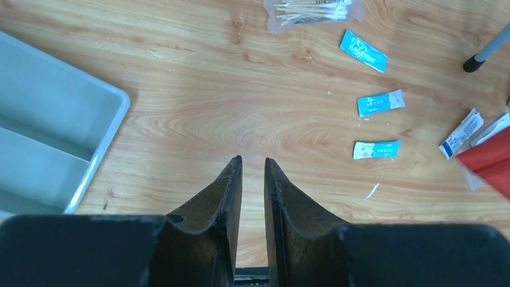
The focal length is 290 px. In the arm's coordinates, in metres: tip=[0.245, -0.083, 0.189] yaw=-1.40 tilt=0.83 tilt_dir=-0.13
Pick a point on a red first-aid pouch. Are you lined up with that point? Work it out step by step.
Red first-aid pouch: at (498, 159)
Spot straight below the gripper: (203, 129)
Error right in the picture ≈ 0.263 m
Error up in the picture ≈ -0.021 m
Picture right, in the arm's axes = (cos(yaw), sin(yaw)) = (cos(-1.40), sin(-1.40)) = (0.170, -0.985)
Picture up, in the arm's axes = (-sin(yaw), cos(yaw)) = (0.985, 0.170)
Move = error right * picture right + error up * picture up = 0.263 * (0.170, -0.985) + (-0.021) * (0.985, 0.170) = (0.024, -0.263) m
Goal = tip + move = (0.245, -0.083) + (0.024, -0.263) = (0.269, -0.346) m
Distance to move = sqrt(0.024^2 + (-0.263)^2) = 0.264 m
Lined up (within 0.02 m)? 0.264 >= 0.02, so no
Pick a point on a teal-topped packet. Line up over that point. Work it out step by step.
Teal-topped packet: at (354, 45)
Spot straight below the gripper: (203, 129)
Error right in the picture ≈ 0.188 m
Error up in the picture ≈ 0.103 m
Picture right, in the arm's axes = (cos(yaw), sin(yaw)) = (cos(-1.40), sin(-1.40)) = (0.170, -0.985)
Picture up, in the arm's axes = (-sin(yaw), cos(yaw)) = (0.985, 0.170)
Move = error right * picture right + error up * picture up = 0.188 * (0.170, -0.985) + 0.103 * (0.985, 0.170) = (0.133, -0.168) m
Goal = tip + move = (0.245, -0.083) + (0.133, -0.168) = (0.378, -0.251) m
Distance to move = sqrt(0.133^2 + (-0.168)^2) = 0.214 m
Lined up to begin with (within 0.02 m)? 0.214 >= 0.02, so no
